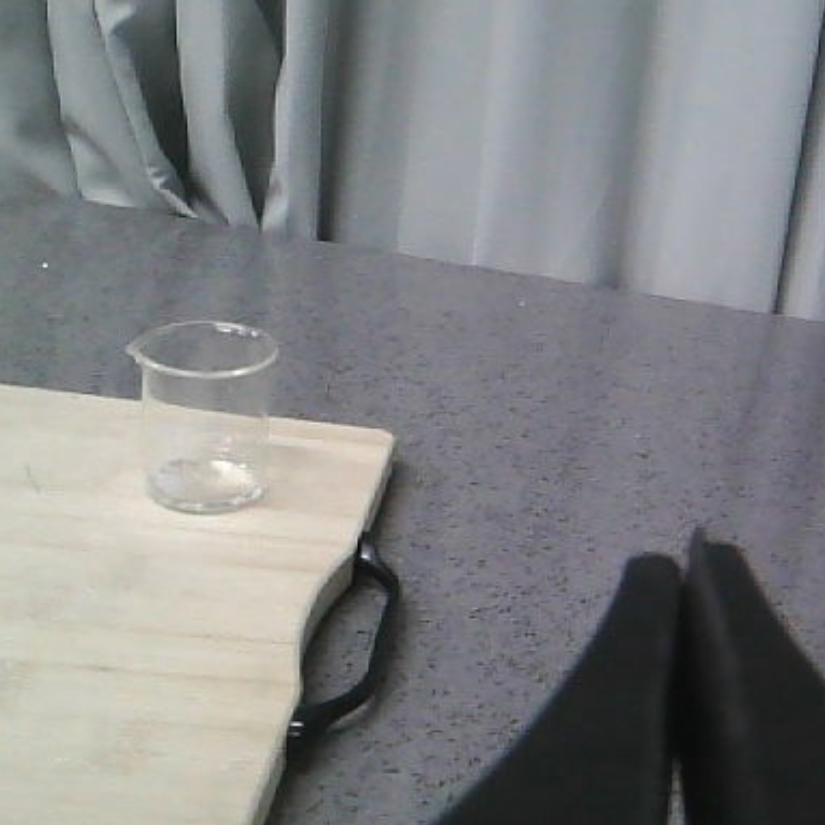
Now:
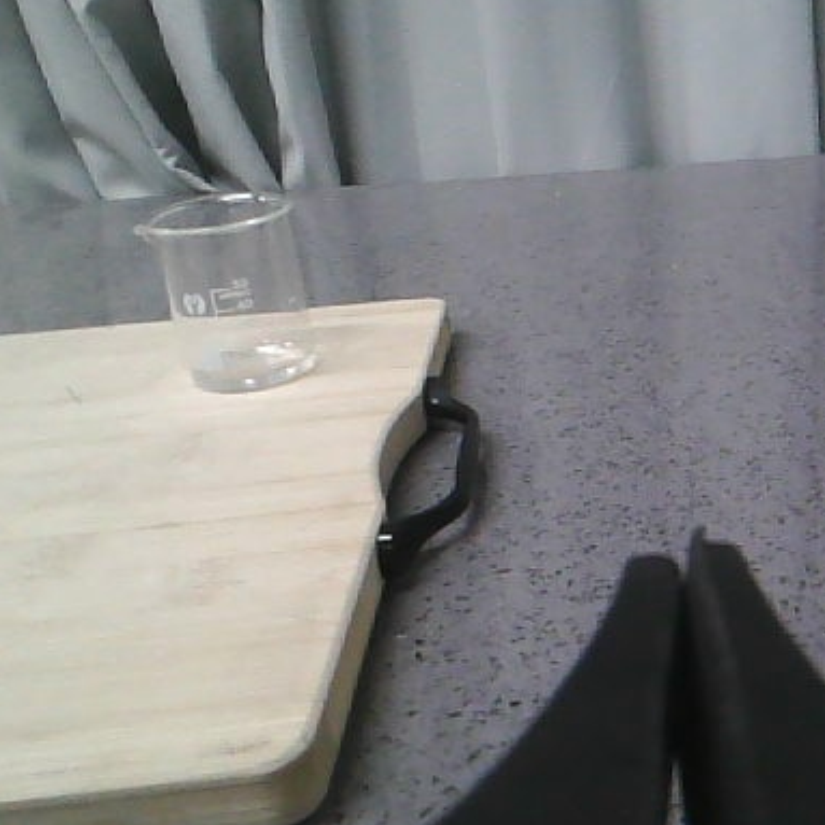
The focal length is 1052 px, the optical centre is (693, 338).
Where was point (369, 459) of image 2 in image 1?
[295, 628]
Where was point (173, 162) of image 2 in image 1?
[160, 183]
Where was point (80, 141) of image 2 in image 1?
[74, 138]
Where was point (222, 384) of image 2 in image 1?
[173, 500]
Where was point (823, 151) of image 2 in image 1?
[776, 311]
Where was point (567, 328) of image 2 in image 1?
[501, 481]
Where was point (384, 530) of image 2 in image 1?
[296, 717]
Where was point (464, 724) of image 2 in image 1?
out of view
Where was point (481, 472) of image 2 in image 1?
[392, 647]
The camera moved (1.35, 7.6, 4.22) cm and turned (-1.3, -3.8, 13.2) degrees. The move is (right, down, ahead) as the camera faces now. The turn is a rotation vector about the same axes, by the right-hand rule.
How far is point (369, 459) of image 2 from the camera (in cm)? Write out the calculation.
Match in image 1: (295, 628)
Lens distortion: small
With the camera's turn undone = (295, 628) rotated by (1.3, 3.8, -13.2) degrees = (446, 670)
Parallax in y = 670 - 459 = 211 px
Pixels from centre = 670 - 338 = 332 px
Depth = (focal length * move down - pixels from centre * move ahead) / parallax = (1052 * 7.6 - 332 * 4.22) / 211 = (7995.2 - 1401.04) / 211 = 6594.16 / 211 = 31.3 cm
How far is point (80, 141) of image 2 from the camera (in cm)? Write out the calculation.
Match in image 1: (74, 138)
Lens distortion: small
With the camera's turn undone = (74, 138) rotated by (1.3, 3.8, -13.2) degrees = (132, 255)
Parallax in y = 255 - 141 = 114 px
Pixels from centre = 255 - 338 = -83 px
Depth = (focal length * move down - pixels from centre * move ahead) / parallax = (1052 * 7.6 - (-83) * 4.22) / 114 = (7995.2 - (-350.26)) / 114 = 8345.46 / 114 = 73.2 cm
